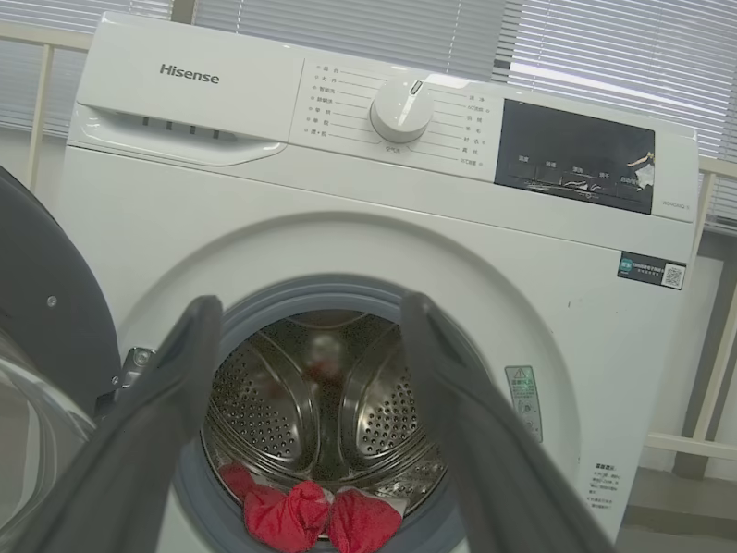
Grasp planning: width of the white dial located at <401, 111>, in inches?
I'd put it at 2.2 inches.
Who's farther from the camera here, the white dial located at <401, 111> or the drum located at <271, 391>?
Probably the drum.
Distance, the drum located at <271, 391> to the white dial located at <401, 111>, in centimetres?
About 56.7 centimetres apart.
